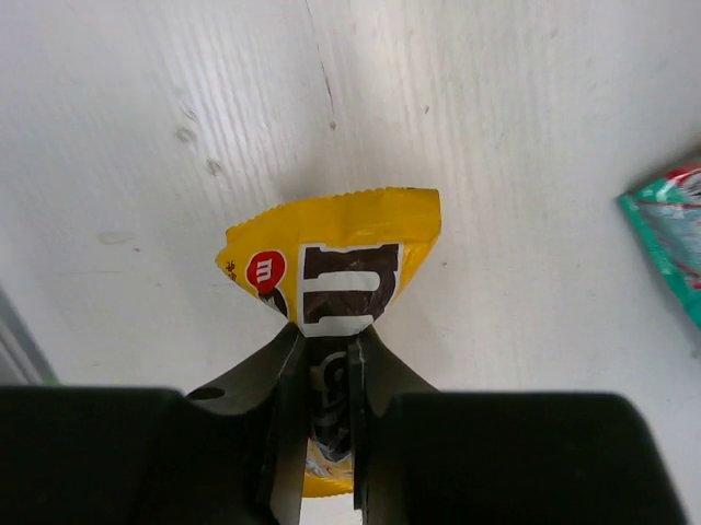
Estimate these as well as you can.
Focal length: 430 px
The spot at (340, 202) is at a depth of 4.7 inches.
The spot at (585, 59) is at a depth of 6.3 inches.
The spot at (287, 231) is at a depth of 4.7 inches.
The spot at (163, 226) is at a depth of 7.1 inches.
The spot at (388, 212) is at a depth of 4.6 inches.
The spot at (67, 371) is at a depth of 8.1 inches.
